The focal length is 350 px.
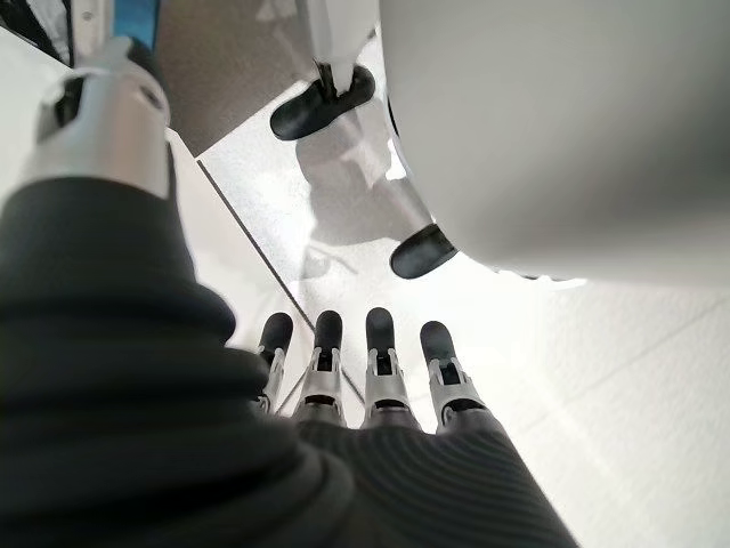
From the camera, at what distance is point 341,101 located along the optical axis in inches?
22.96

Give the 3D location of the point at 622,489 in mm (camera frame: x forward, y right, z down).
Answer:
(513, 399, 333)

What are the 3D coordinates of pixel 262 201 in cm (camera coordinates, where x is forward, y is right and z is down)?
(60.7, -13.1, -8.9)

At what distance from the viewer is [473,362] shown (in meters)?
0.550

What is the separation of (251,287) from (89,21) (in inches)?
12.34

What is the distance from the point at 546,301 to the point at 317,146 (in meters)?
0.435

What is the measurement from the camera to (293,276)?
593 mm

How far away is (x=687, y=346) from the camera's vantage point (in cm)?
51.7

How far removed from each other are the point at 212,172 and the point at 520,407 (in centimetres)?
61.6

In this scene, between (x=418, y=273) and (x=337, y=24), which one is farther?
(x=418, y=273)

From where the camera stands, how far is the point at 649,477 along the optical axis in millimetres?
510

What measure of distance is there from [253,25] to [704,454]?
94.7cm

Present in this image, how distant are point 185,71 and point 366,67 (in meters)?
0.316

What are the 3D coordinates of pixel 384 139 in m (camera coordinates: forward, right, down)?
(0.588, 0.075, -0.188)

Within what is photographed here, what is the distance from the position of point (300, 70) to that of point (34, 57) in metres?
0.375

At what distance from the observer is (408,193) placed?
57.9cm

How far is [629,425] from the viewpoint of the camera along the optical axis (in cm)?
51.7

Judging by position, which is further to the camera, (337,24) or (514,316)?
(514,316)

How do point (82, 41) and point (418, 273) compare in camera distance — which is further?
point (418, 273)

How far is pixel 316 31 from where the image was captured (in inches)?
15.09

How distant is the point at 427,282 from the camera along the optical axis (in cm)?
56.7
